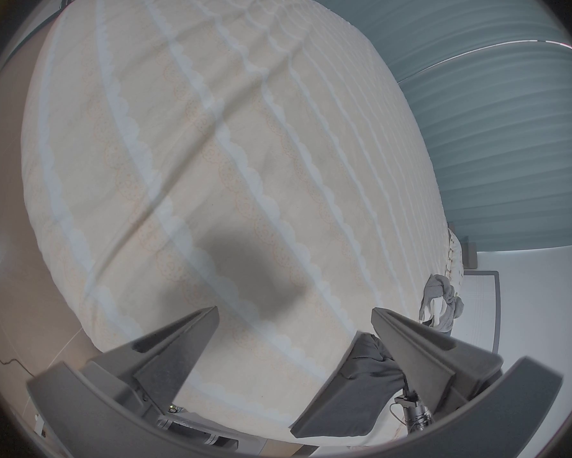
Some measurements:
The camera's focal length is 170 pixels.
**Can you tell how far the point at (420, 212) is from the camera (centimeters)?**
About 46.8 cm

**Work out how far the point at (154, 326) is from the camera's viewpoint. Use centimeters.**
About 9.2 cm

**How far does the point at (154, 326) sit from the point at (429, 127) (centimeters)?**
About 171.6 cm

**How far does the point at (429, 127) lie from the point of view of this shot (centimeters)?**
About 91.0 cm

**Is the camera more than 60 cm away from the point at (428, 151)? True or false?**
True

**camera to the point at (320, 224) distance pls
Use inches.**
About 7.5 in

